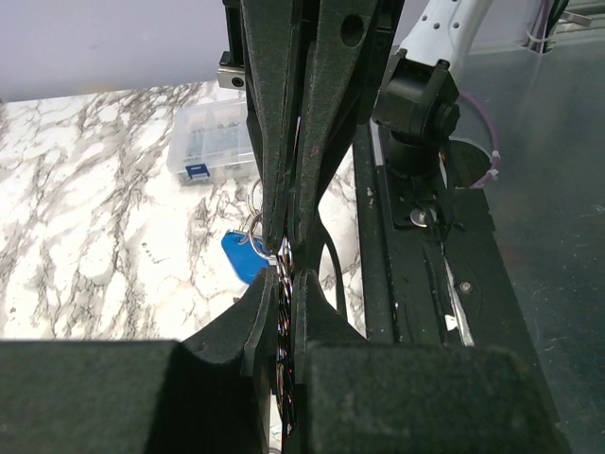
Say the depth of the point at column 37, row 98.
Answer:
761 mm.
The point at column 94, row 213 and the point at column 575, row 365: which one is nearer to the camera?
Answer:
The point at column 575, row 365.
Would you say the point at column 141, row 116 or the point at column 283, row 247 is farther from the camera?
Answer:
The point at column 141, row 116.
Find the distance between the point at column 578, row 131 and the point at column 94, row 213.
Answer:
680 mm.
